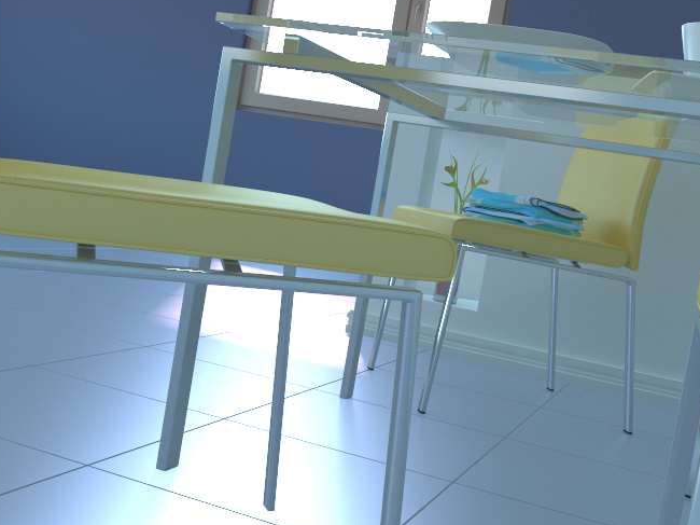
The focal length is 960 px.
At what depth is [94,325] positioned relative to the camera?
85.1 inches

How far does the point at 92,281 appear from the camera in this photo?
282 cm

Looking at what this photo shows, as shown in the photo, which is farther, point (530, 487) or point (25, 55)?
point (25, 55)

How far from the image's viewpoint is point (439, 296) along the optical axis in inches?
102

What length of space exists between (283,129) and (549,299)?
2.96 m

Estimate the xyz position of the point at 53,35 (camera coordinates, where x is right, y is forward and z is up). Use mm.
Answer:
(-1791, 5741, 1372)

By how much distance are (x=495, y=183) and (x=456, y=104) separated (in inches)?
48.4

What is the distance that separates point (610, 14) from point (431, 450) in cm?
350

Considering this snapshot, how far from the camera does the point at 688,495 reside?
5.04 feet

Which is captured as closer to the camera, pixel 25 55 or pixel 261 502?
pixel 261 502

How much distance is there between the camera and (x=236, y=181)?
208 inches

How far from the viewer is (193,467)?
129cm

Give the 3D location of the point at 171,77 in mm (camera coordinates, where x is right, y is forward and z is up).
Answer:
(-1020, 5442, 1060)

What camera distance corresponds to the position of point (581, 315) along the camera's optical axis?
96.5 inches

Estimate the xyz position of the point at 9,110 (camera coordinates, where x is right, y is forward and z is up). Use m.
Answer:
(-2.10, 5.87, 0.93)

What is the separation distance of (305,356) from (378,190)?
22.0 inches

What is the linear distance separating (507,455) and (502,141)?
4.75ft

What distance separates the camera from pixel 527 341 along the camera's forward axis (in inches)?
98.6

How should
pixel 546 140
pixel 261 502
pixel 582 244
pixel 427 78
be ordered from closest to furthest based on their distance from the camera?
pixel 427 78, pixel 261 502, pixel 546 140, pixel 582 244

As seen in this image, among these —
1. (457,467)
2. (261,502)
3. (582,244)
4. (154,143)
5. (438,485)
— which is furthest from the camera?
(154,143)

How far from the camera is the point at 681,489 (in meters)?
1.09

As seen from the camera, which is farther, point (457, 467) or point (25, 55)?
point (25, 55)

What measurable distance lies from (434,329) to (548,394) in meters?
0.44
